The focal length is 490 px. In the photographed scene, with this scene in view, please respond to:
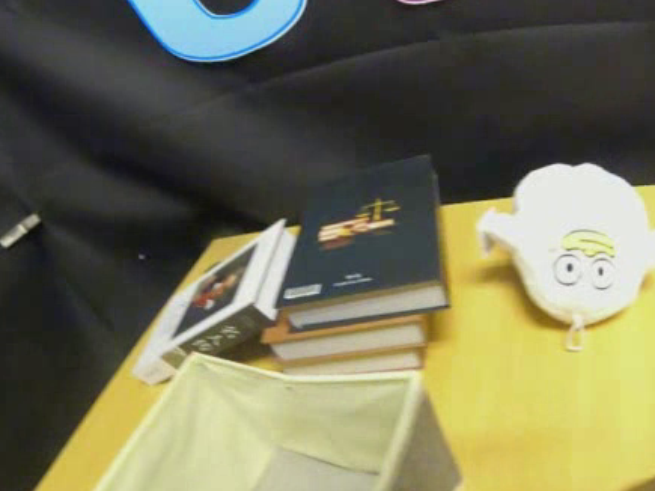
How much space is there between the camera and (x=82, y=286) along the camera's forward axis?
1027 millimetres

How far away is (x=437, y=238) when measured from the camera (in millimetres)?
477

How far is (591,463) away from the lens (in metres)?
0.324

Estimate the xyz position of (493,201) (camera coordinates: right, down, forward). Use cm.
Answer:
(25.6, -8.4, 73.5)

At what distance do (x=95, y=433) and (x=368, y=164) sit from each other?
0.645 m

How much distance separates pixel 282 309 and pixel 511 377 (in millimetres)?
236

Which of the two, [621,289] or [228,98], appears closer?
[621,289]

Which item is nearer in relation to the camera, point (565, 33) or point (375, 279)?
point (375, 279)

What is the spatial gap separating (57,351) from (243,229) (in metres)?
0.508

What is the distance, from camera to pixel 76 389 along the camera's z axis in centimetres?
93.3

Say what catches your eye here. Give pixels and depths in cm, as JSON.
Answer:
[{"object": "white plush toy", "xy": [578, 247], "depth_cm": 42.9}]

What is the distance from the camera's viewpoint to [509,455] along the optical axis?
36.5 cm

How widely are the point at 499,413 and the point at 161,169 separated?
2.511 ft

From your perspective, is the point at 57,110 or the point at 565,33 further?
the point at 57,110

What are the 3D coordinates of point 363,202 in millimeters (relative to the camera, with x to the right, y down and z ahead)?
(45, -61, 602)

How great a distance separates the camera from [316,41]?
0.716 meters

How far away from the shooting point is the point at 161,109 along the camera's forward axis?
0.839 metres

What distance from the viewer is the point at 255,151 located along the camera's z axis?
2.812 ft
